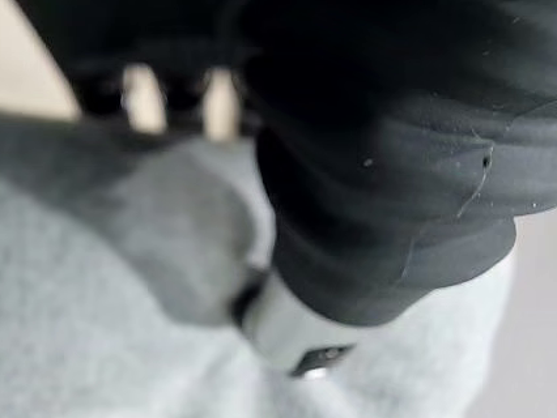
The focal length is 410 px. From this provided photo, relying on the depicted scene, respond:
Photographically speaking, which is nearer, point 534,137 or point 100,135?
point 534,137

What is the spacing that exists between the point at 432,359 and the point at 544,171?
6.8 centimetres

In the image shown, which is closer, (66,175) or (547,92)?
(547,92)

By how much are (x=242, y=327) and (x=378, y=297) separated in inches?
1.47

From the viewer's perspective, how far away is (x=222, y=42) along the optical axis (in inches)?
3.46

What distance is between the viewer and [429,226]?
0.223 ft

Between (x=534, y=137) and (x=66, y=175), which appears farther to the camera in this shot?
(x=66, y=175)

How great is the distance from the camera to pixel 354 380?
10.5 cm

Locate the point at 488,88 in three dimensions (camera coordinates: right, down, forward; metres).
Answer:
(0.026, -0.015, 0.056)

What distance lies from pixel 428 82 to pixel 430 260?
2.9 centimetres

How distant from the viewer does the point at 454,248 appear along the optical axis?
2.81 inches

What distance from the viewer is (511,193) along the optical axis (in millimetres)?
66

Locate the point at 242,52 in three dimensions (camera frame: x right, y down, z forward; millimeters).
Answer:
(-7, -28, 79)

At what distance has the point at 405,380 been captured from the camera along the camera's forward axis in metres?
0.110

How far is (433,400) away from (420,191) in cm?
7.7

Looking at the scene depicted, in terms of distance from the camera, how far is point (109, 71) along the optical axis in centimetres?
11.1

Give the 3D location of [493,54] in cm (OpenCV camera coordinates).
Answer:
(2.5, -1.8, 5.4)

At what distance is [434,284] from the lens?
0.235ft

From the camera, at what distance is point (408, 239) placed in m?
0.069

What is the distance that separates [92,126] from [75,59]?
0.021 meters

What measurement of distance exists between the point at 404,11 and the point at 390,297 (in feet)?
0.140
